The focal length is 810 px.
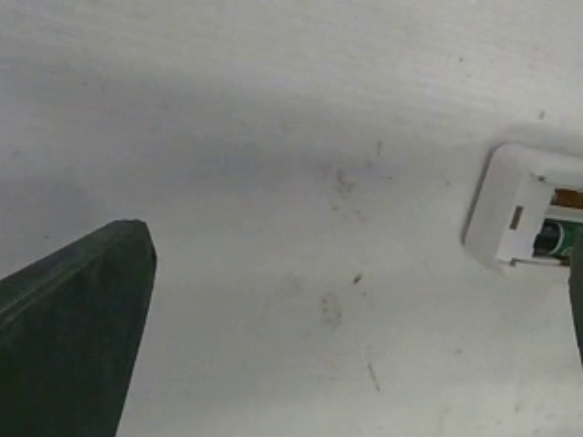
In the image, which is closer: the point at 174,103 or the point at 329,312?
the point at 174,103

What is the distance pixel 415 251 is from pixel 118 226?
0.361ft

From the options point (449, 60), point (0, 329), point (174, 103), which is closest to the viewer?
point (0, 329)

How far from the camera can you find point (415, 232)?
22.9 cm

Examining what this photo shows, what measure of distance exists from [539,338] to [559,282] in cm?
2.1

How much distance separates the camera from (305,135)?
0.20m

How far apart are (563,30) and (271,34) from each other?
0.301 ft

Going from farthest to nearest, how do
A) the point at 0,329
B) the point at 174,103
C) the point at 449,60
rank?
the point at 449,60 → the point at 174,103 → the point at 0,329

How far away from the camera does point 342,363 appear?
0.24m

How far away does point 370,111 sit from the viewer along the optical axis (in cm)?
20.7

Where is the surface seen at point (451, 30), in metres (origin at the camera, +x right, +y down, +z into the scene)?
(0.043, -0.050, 0.208)

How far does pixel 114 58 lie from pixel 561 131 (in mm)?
135

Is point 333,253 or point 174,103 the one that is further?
point 333,253

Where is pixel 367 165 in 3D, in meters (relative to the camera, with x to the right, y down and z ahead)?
(0.021, -0.014, 0.213)

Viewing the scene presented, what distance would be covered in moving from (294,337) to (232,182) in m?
0.05

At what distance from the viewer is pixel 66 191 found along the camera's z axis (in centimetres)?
18.3

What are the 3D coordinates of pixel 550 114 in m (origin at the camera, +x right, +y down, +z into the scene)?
(0.078, -0.031, 0.234)

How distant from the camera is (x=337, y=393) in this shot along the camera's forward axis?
0.24m

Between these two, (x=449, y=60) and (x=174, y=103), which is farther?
(x=449, y=60)

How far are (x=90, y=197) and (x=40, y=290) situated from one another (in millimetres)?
77

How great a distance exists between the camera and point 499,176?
8.78 inches

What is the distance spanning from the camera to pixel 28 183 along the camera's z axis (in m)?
0.18

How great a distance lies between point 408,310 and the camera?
23.9cm
